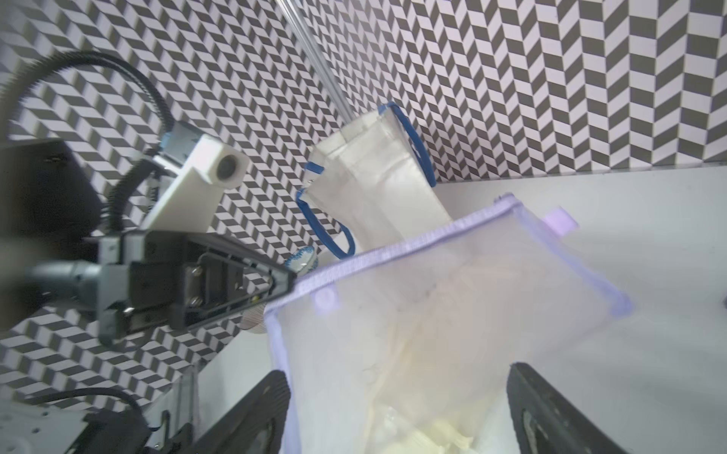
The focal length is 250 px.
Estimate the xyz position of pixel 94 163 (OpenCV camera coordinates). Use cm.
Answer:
(-55.5, -13.3, 48.8)

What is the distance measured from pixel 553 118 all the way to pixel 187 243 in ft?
1.687

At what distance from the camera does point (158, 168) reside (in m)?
0.202

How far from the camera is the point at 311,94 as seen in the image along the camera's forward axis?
720 mm

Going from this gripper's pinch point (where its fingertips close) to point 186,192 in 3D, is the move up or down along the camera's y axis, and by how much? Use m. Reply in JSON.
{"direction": "up", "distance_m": 0.084}

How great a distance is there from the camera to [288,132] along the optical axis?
69.9cm

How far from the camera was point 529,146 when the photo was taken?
468 millimetres

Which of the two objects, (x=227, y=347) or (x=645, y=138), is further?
(x=227, y=347)

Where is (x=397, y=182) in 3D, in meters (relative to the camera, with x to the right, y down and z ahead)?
(0.020, -0.068, 0.335)

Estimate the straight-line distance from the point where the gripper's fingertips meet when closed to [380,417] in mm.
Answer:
249

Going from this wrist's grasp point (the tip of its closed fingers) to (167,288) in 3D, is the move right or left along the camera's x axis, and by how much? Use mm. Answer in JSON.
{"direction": "left", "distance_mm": 154}

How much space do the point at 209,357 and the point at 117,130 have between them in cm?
51.3

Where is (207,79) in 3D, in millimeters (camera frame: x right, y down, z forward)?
(-400, -336, 577)

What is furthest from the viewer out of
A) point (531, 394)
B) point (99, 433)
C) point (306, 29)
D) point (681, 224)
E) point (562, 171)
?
point (306, 29)

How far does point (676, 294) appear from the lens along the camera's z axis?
240 mm

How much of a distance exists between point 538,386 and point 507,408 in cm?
21.0

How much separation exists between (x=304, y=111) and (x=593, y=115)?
65.1 centimetres

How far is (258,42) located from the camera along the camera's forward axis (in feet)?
2.056

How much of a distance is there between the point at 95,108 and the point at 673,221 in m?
0.927

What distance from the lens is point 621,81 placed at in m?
0.334

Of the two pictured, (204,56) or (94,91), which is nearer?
(94,91)

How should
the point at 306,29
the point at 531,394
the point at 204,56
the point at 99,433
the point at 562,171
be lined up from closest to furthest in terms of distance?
the point at 531,394, the point at 99,433, the point at 562,171, the point at 204,56, the point at 306,29

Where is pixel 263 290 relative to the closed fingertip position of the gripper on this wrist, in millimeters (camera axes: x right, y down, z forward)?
(-91, -13, 97)

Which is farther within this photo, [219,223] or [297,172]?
[297,172]

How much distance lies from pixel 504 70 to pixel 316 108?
20.05 inches

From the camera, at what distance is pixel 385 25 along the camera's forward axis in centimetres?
51.4

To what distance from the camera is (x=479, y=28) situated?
16.04 inches
